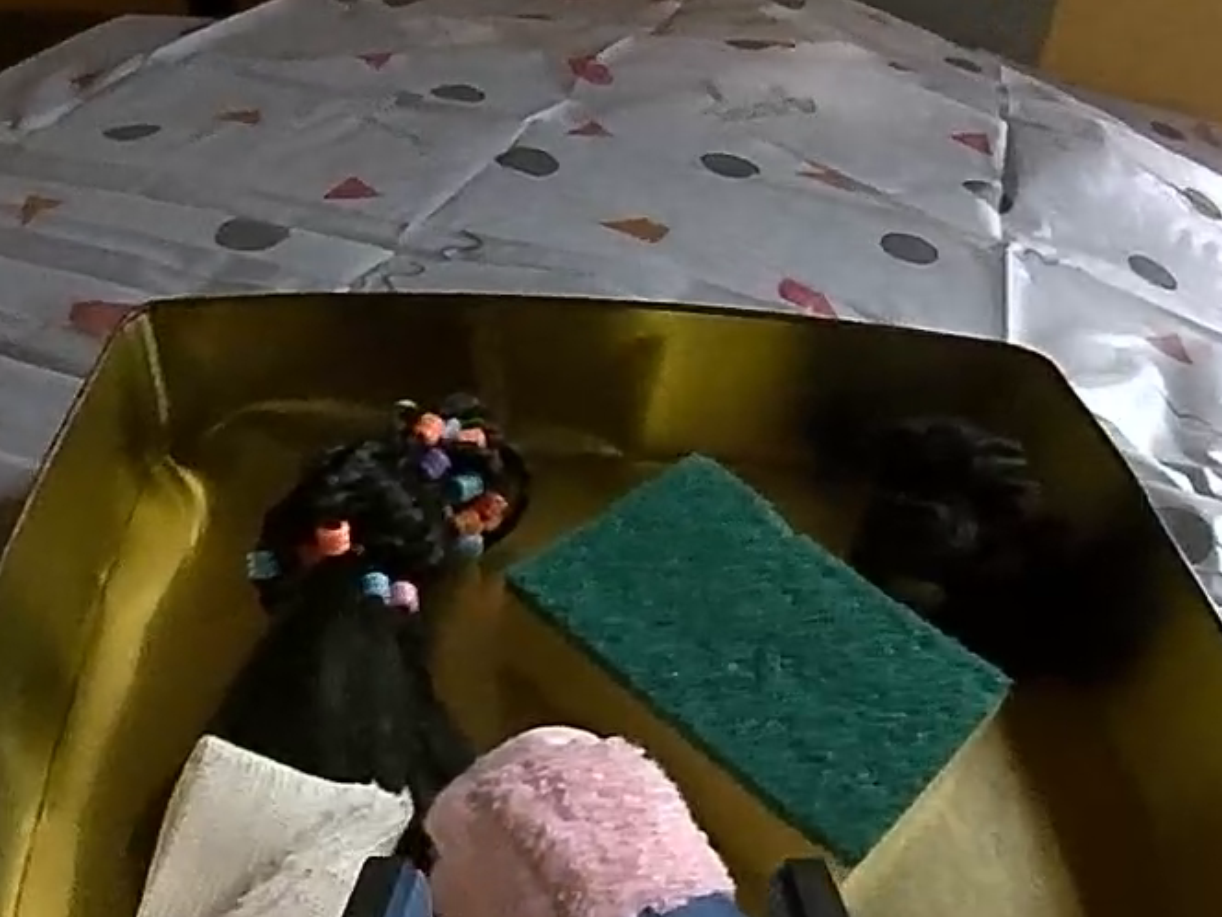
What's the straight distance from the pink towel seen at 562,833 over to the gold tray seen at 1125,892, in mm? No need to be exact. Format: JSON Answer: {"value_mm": 151}
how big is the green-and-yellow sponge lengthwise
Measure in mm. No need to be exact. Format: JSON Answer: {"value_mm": 98}
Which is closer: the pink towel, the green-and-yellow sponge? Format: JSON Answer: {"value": "pink towel"}
